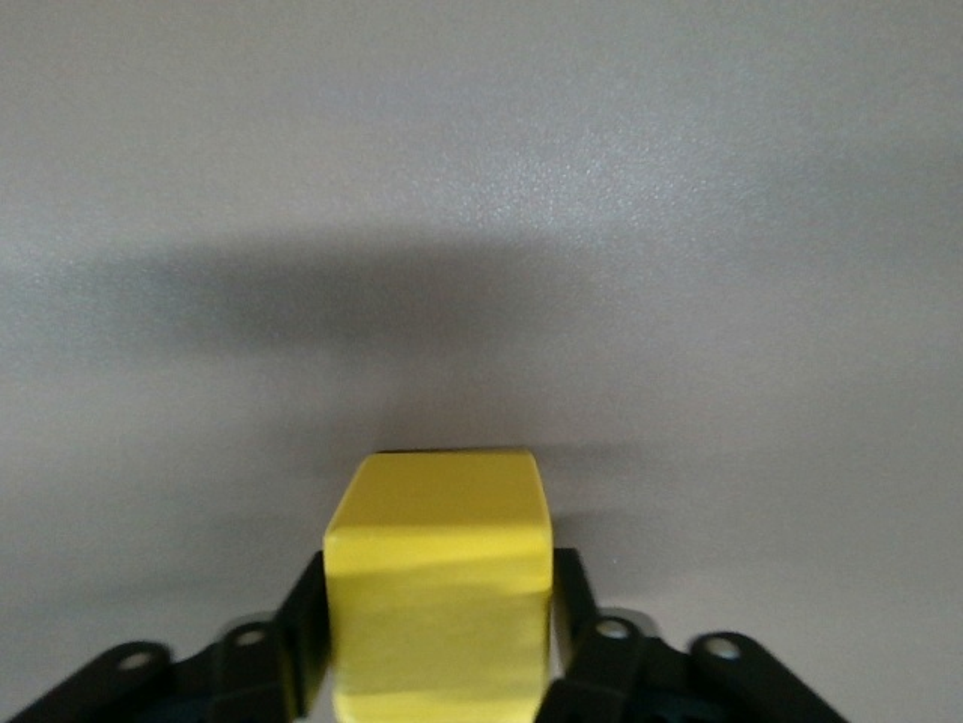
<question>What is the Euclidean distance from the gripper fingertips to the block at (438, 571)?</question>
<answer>That's about 0.041 m.</answer>
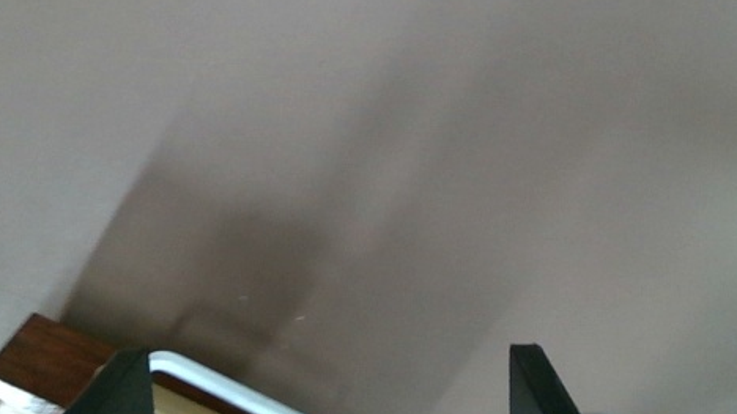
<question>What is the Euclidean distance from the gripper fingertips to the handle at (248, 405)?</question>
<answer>That's about 0.288 m.</answer>
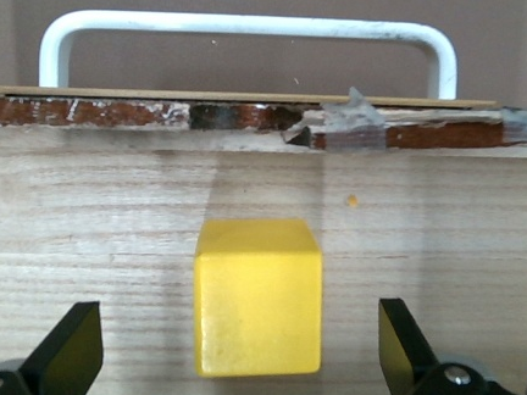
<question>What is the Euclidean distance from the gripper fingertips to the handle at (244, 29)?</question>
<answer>That's about 0.103 m.</answer>
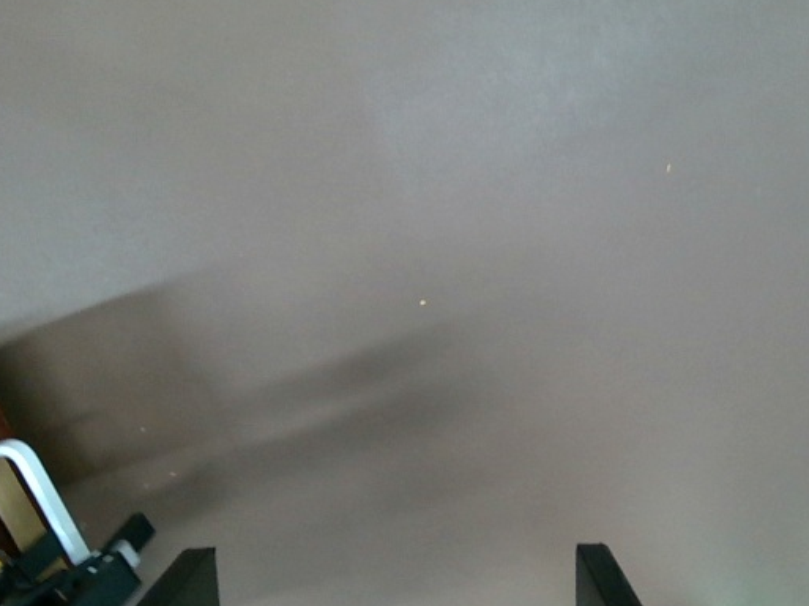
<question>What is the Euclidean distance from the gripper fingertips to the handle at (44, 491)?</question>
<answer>That's about 0.414 m.</answer>
